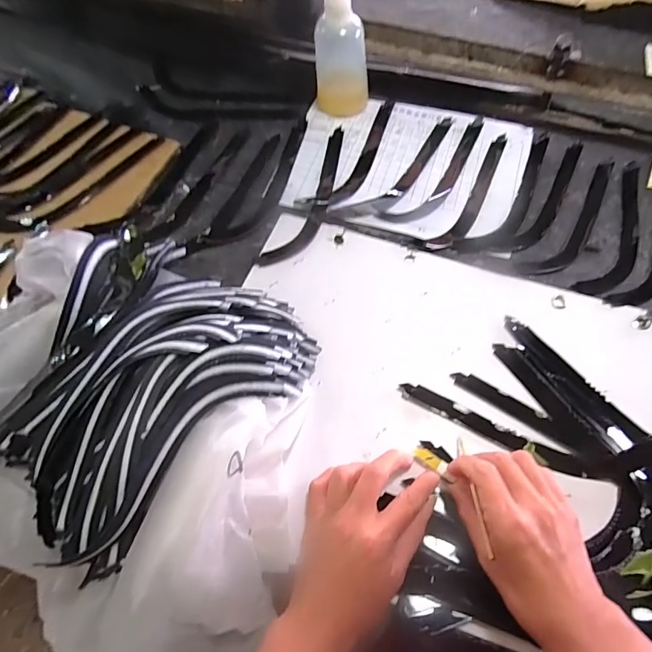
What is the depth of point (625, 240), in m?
0.454
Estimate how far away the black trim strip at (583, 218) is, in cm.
46.9
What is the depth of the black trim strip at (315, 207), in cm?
47.5
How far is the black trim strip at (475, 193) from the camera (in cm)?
48.6
